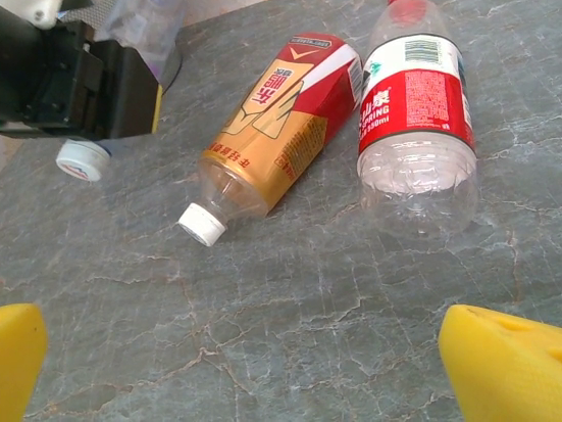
Sliding the red-labelled bottle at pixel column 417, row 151 over to the white cap at pixel column 198, row 222 would move it in the image in this vertical direction: down.
Direction to move the gripper sideways, away from the white cap at pixel column 198, row 222: right.
The correct sideways move for the gripper to line up with the red-labelled bottle is to the right.
